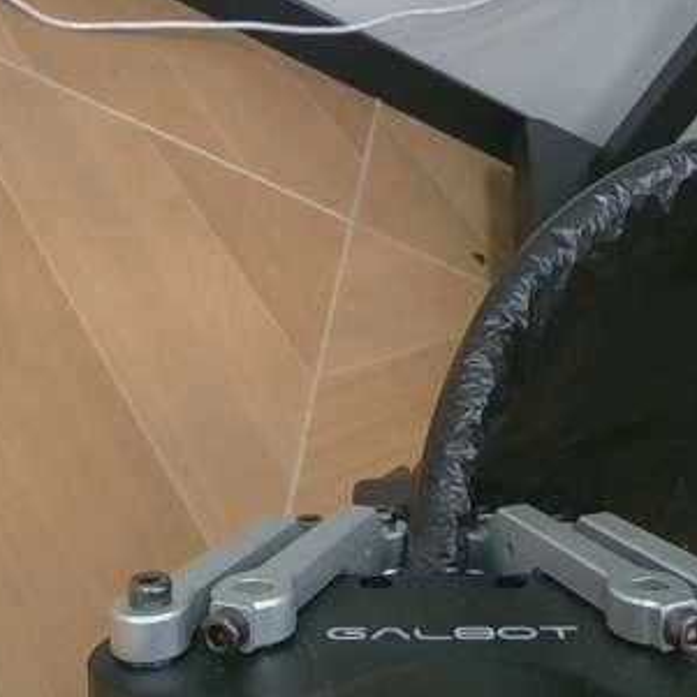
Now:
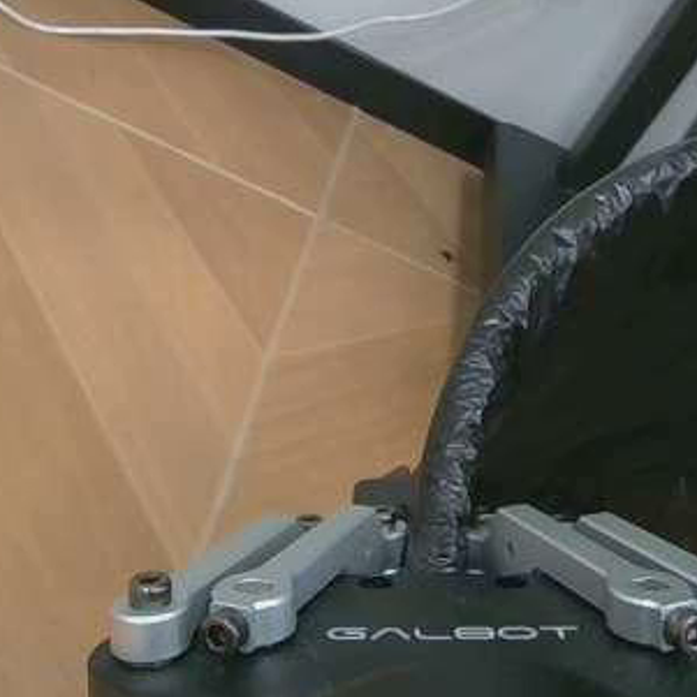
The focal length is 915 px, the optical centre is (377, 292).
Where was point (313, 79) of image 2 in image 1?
[340, 74]
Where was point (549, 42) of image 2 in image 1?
[581, 36]
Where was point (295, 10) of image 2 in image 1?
[319, 1]
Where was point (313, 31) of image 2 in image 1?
[339, 24]
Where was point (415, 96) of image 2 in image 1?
[441, 89]
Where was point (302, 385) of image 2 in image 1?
[350, 405]
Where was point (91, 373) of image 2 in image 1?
[142, 403]
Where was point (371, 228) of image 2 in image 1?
[404, 231]
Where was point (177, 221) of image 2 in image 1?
[213, 232]
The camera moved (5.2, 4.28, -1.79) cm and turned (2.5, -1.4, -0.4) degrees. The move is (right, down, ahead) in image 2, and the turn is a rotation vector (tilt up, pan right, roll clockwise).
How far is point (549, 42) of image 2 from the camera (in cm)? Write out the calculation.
Same point in image 1: (581, 36)
Lens distortion: small
With the camera's turn undone = (581, 36) rotated by (-2.5, 1.4, 0.4) degrees = (604, 79)
Disparity in x = 604 - 549 = 55 px
Pixels from centre = 604 - 377 = 227 px
Depth = (focal length * move right - pixels from centre * move ahead) / disparity = (915 * 5.2 - 227 * (-1.79)) / 55 = (4758 - (-406.33)) / 55 = 5164.33 / 55 = 93.9 cm
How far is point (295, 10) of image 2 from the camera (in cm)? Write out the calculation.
Same point in image 1: (319, 1)
Lens distortion: small
With the camera's turn undone = (319, 1) rotated by (-2.5, 1.4, 0.4) degrees = (344, 44)
Disparity in x = 344 - 295 = 49 px
Pixels from centre = 344 - 377 = -33 px
Depth = (focal length * move right - pixels from centre * move ahead) / disparity = (915 * 5.2 - (-33) * (-1.79)) / 49 = (4758 - 59.07) / 49 = 4698.93 / 49 = 95.9 cm
